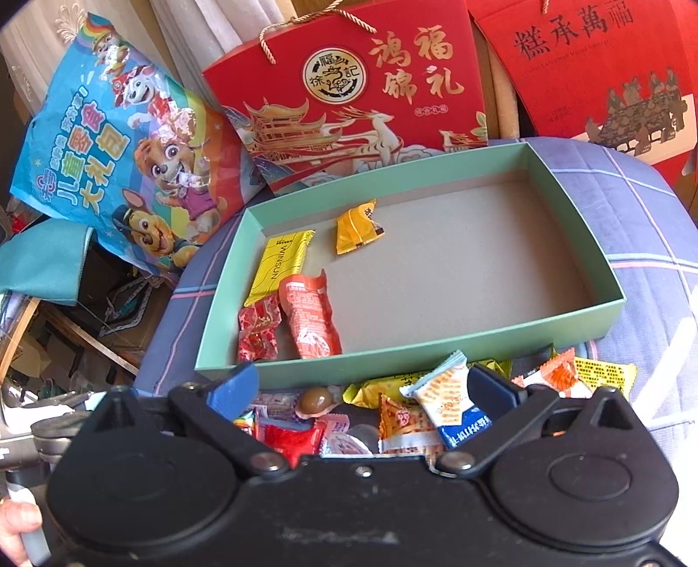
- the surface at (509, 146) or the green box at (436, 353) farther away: the surface at (509, 146)
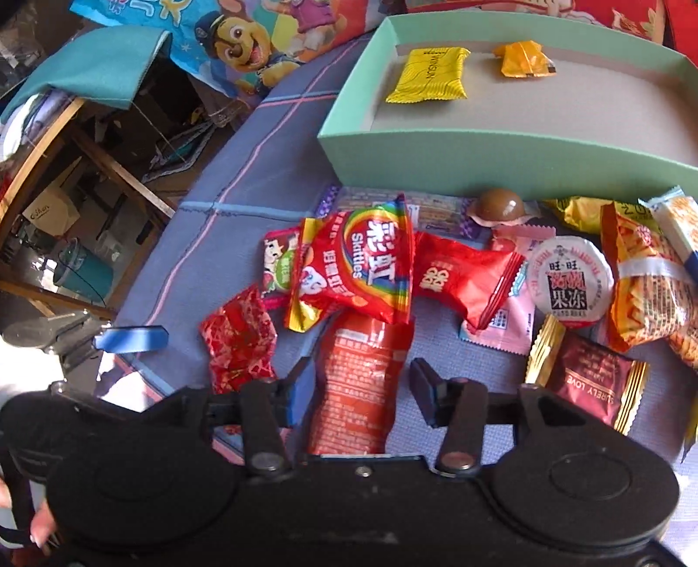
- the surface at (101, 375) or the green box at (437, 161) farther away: the surface at (101, 375)
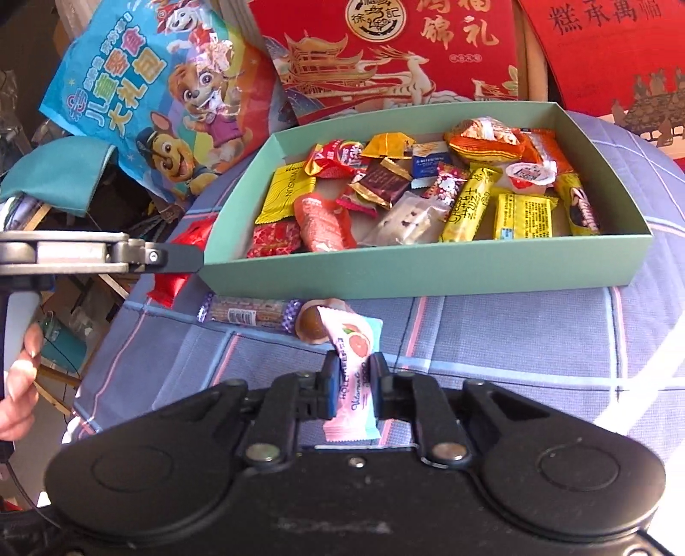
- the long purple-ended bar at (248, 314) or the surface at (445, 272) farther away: the long purple-ended bar at (248, 314)
